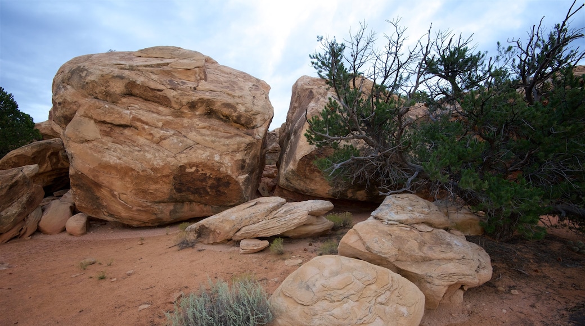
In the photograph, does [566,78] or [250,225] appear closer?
[566,78]

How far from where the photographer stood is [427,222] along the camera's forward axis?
5.00 meters

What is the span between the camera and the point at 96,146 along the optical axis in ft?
25.2

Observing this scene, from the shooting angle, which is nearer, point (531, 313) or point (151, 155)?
point (531, 313)

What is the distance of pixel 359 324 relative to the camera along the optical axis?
3.26 m

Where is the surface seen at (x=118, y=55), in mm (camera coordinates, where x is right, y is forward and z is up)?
(-5489, 9227, 3396)

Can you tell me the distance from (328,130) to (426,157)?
198 centimetres

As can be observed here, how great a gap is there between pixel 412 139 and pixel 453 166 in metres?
0.93

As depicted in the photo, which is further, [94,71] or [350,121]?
[94,71]

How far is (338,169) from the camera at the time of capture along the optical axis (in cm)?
669

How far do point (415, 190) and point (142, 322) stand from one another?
5.10 m

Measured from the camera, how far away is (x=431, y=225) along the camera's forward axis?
504cm

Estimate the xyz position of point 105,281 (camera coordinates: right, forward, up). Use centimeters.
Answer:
(-332, 519, -211)

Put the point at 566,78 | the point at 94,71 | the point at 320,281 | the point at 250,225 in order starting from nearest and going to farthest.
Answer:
the point at 320,281 < the point at 566,78 < the point at 250,225 < the point at 94,71

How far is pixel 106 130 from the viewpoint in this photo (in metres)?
7.82

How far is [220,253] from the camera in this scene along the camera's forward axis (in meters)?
6.25

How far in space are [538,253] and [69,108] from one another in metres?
11.5

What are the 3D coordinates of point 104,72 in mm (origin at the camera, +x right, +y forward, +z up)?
(-5063, 7898, 2452)

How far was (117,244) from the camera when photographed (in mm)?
7434

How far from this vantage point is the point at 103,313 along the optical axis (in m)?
4.12

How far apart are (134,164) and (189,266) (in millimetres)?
3541

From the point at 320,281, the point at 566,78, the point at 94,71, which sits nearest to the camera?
the point at 320,281

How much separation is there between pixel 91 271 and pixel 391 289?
218 inches
